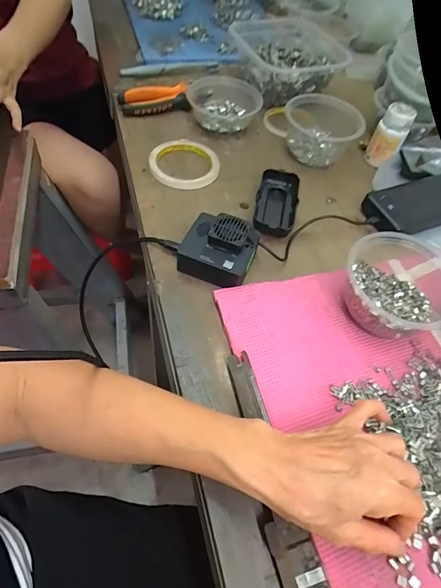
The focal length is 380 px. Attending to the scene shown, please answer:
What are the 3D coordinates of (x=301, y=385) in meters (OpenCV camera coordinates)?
(0.078, 0.088, 0.367)

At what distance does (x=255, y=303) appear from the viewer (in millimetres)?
409

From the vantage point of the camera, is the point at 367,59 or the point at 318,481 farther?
the point at 367,59

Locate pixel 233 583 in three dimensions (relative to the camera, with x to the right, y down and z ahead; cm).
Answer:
(1.0, 21.5, 28.2)

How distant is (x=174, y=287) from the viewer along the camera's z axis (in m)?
0.43

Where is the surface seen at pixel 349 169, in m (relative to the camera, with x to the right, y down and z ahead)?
(0.197, -0.191, 0.581)

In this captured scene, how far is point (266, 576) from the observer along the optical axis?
0.944 feet

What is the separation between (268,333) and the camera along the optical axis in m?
0.39

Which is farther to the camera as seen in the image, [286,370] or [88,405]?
[286,370]

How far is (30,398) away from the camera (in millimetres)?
275

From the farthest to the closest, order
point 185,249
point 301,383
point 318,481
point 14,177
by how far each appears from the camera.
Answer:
point 14,177
point 185,249
point 301,383
point 318,481

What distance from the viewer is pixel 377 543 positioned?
0.895ft

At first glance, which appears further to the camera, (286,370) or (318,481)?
(286,370)

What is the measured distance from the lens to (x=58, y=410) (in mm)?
275

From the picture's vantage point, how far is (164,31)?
783 mm

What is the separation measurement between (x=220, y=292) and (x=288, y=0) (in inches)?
29.95

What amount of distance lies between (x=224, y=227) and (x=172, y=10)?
2.111ft

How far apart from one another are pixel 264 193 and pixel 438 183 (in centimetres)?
25.1

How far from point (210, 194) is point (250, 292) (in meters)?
0.17

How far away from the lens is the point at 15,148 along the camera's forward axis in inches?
22.26

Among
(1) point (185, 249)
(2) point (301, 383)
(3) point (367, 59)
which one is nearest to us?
(2) point (301, 383)

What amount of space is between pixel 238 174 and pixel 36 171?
32.5 cm

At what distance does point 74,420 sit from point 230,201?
340mm
